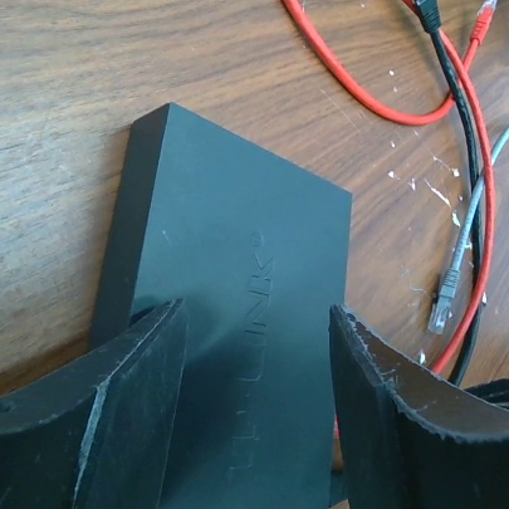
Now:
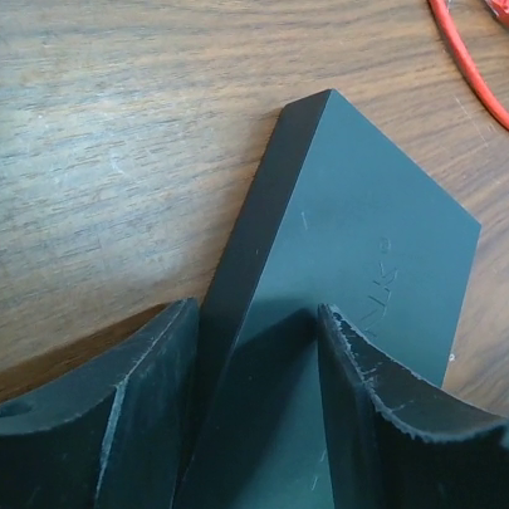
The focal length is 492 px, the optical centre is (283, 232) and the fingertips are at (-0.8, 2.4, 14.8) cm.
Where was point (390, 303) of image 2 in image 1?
[273, 292]
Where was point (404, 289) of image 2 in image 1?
[284, 276]
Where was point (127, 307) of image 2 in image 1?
out of view
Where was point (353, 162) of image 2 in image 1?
[209, 167]
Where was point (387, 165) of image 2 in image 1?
[246, 165]
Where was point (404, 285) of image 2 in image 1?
[283, 272]
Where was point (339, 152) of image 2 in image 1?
[192, 159]
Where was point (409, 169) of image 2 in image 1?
[271, 161]
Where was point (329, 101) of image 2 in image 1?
[170, 115]
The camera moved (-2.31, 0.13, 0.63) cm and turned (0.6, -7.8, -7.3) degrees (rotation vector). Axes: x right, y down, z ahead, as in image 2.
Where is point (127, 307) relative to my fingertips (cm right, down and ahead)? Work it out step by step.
Same point in image 1: out of view, so can't triangulate
Depth ≈ 14.1 cm
Right of the camera = (x − centre x) × depth / focal length = (127 − 283) × 14.1 / 492 = -4.5 cm
Down from the camera = (y − centre y) × depth / focal length = (307 − 232) × 14.1 / 492 = 2.1 cm
Offset = (right, down, depth) − fingertips = (-4.5, 2.1, 14.1) − (-0.8, 2.4, 14.8) = (-3.7, -0.3, -0.7) cm
Would the fingertips close on that exact spot? maybe
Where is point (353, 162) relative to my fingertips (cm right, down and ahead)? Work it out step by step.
Same point in image 1: (209, 167)
Lens distortion: small
With the camera's turn undone = (209, 167) rotated by (-0.6, 7.8, 7.3) degrees = (285, 168)
Parallax in x = 285 − 353 = -68 px
Pixels from centre = 285 − 283 = 2 px
Depth = (focal length × move right − pixels from centre × move ahead) / parallax = (492 × (-2.31) − 2 × 0.63) / (-68) = (-1136.52 − 1.26) / (-68) = -1137.78 / (-68) = 16.7 cm
Right of the camera = (x − centre x) × depth / focal length = (353 − 283) × 16.7 / 492 = 2.4 cm
Down from the camera = (y − centre y) × depth / focal length = (162 − 232) × 16.7 / 492 = -2.4 cm
Offset = (right, down, depth) − fingertips = (2.4, -2.4, 16.7) − (-0.8, 2.4, 14.8) = (3.2, -4.8, 1.9) cm
Would the fingertips close on that exact spot? no
